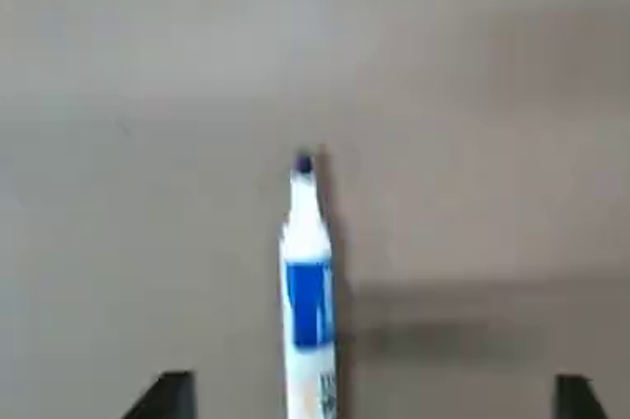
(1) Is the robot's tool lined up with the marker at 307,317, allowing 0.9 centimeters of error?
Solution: nope
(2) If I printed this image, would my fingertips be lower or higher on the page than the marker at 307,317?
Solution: lower
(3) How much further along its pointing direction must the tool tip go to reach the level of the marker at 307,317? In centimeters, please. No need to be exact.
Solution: 3 centimeters
